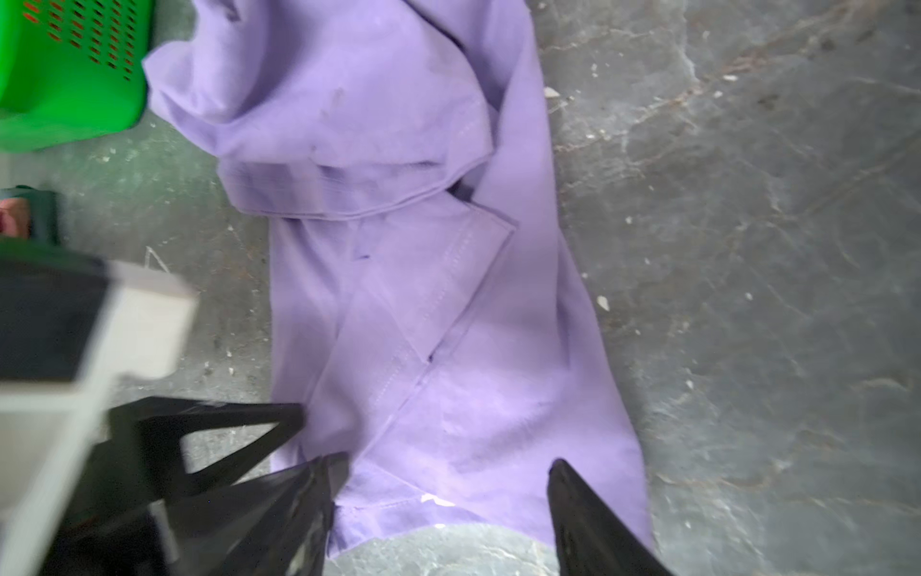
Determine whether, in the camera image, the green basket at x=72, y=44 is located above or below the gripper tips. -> Above
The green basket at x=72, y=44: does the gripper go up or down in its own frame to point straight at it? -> Up
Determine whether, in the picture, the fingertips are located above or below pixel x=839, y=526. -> Above
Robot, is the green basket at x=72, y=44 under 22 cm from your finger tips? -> No
